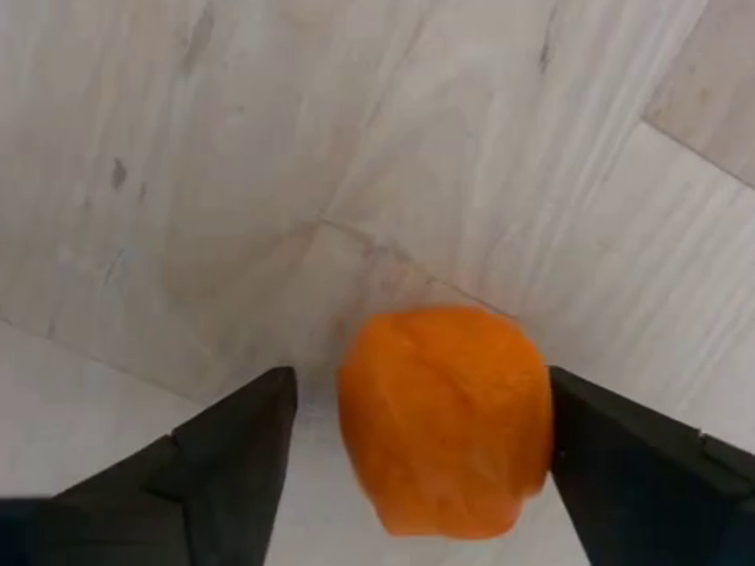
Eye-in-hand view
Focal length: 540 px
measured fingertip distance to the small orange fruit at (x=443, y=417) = 2 centimetres
